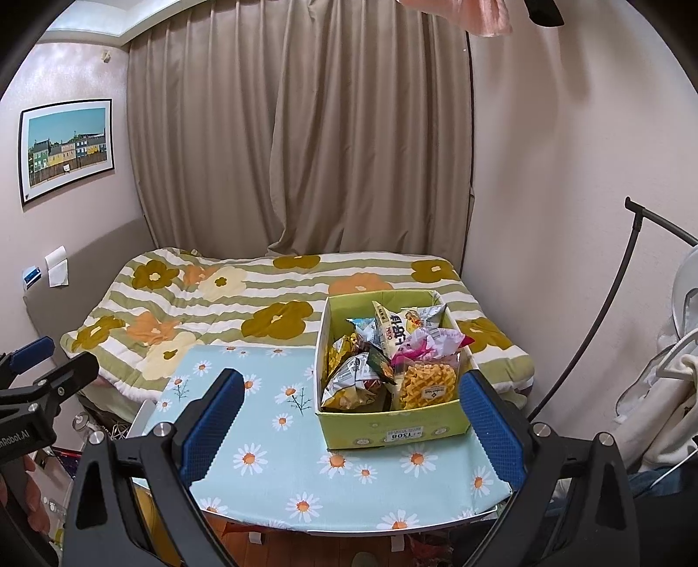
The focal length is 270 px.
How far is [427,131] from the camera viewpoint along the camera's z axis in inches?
48.77

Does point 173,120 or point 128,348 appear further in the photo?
point 173,120

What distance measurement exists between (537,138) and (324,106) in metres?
1.074

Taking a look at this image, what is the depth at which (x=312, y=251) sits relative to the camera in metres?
1.661

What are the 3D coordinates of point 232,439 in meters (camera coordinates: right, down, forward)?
(-0.219, 0.258, 0.411)

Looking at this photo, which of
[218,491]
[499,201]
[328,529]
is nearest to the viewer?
[328,529]

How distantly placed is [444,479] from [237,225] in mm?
1734

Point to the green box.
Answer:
(395, 425)

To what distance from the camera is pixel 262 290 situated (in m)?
1.248

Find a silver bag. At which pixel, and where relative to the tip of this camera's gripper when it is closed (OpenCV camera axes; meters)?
(354,380), offset (0.003, 0.081, 0.254)

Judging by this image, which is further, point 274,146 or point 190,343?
point 274,146

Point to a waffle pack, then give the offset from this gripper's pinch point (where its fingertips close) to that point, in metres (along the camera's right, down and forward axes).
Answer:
[425, 386], offset (0.105, 0.087, 0.230)

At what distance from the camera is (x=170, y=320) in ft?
3.384

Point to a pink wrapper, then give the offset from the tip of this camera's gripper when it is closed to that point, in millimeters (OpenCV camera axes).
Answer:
[430,343], offset (116, 28, 255)

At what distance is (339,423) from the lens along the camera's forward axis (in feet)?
1.134

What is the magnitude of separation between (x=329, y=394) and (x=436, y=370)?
0.160 metres

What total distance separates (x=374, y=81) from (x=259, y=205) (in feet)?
3.351

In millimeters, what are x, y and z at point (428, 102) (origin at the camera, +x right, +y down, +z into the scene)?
(426, -1094, 1147)

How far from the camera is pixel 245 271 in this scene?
1364 millimetres

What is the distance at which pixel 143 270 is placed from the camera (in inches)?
47.87

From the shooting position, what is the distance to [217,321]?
1.031 m
